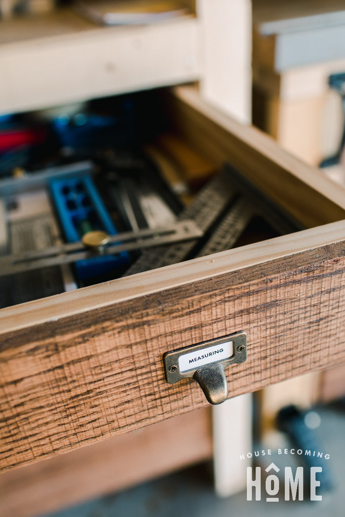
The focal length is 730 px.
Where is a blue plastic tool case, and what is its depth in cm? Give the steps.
Position in the image: (82, 210)
Opposite edges: (67, 178), (114, 276)
Size in pixels = √((114 − 67)² + (276 − 178)²) = 109 px
Real size ≈ 12.0 cm
Distance = focal length × real size / size in pixels = 730 × 12.0 / 109 = 80.4 cm
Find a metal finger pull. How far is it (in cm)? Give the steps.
Position in the image: (207, 364)
Opposite edges: (166, 377), (245, 351)
Size in pixels = √((245 − 166)² + (377 − 351)²) = 83 px
Real size ≈ 6.9 cm
Distance = focal length × real size / size in pixels = 730 × 6.9 / 83 = 60.7 cm
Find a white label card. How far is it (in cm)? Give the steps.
Position in the image: (205, 356)
Opposite edges: (178, 365), (233, 347)
Size in pixels = √((233 − 178)² + (365 − 347)²) = 58 px
Real size ≈ 4.8 cm
Distance = focal length × real size / size in pixels = 730 × 4.8 / 58 = 60.4 cm
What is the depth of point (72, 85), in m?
0.900
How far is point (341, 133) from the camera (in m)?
0.972
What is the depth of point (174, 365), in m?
0.594
